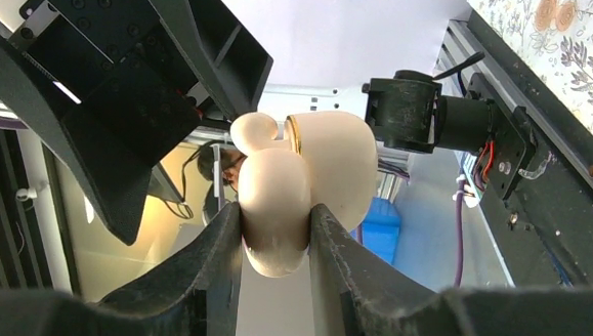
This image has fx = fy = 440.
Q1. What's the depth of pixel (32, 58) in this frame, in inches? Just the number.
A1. 8.3

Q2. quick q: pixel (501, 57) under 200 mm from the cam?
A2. No

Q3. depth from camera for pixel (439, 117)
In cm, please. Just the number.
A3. 51.1

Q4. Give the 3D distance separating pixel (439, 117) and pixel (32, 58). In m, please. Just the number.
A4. 0.420

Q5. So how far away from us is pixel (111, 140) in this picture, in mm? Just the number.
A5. 216

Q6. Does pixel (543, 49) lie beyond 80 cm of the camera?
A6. No

